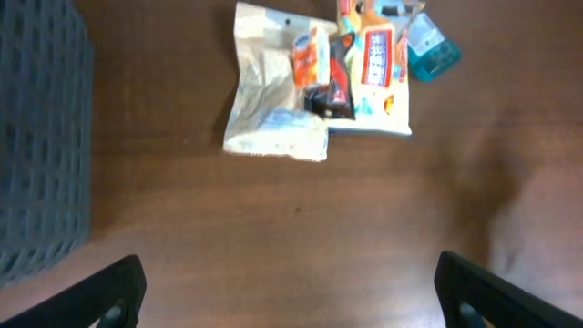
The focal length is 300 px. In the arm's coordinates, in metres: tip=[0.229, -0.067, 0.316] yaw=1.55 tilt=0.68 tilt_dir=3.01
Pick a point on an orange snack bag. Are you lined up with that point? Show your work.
Orange snack bag: pixel (312, 42)
Where the gripper would land if lowered vertically: (269, 239)
Error right in the image: about 0.050 m
Error up in the image: about 0.262 m
Image right, in the arm's axes = (cos(yaw), sin(yaw)) = (cos(1.55), sin(1.55)) = (0.021, 1.000)
Image up, in the arm's axes = (-sin(yaw), cos(yaw)) = (-1.000, 0.021)
Move = error right * image right + error up * image up = 0.050 * (0.021, 1.000) + 0.262 * (-1.000, 0.021) = (-0.261, 0.056) m
Target = tip + move = (0.229, -0.067) + (-0.261, 0.056) = (-0.032, -0.011) m
Length of the move = sqrt((-0.261)^2 + 0.056^2) = 0.267 m
Lined up (within 0.02 m)? 0.267 >= 0.02, so no
